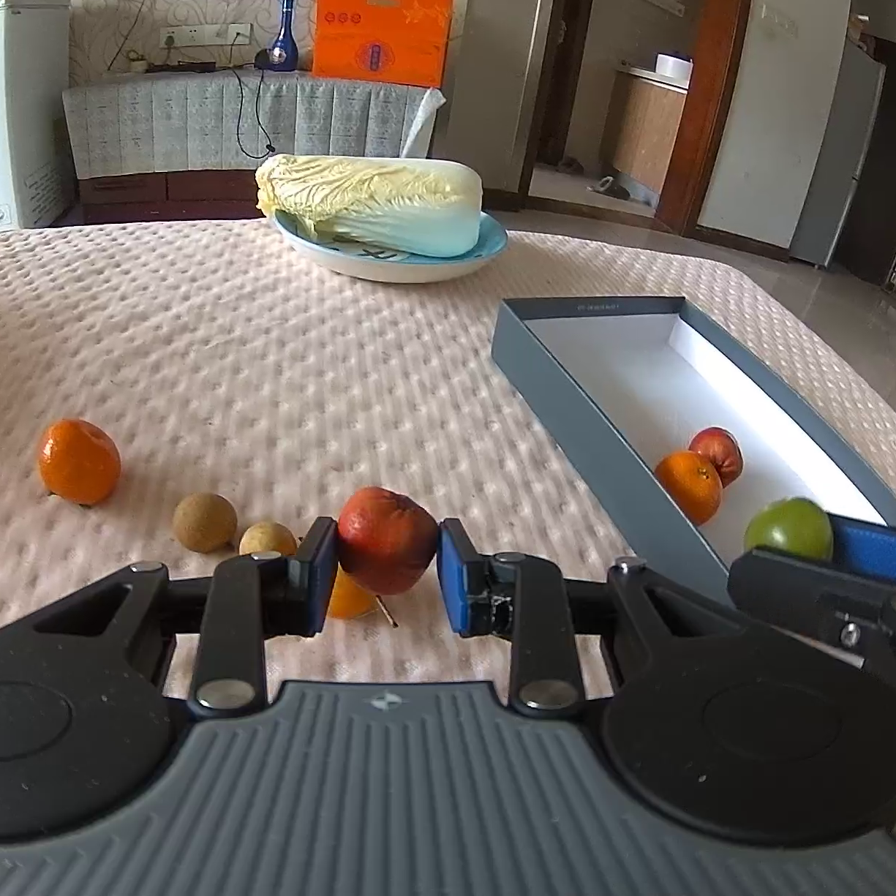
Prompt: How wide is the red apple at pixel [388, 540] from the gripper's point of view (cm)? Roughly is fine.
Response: 3 centimetres.

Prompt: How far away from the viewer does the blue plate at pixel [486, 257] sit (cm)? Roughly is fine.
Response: 42 centimetres.

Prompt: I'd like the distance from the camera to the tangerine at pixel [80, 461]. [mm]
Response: 208 millimetres.

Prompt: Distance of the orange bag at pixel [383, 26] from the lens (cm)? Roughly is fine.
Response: 136 centimetres.

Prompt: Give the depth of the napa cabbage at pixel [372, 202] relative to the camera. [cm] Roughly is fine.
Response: 42 centimetres.

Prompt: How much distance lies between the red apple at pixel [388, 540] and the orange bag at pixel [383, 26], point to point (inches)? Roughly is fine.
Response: 67 inches.

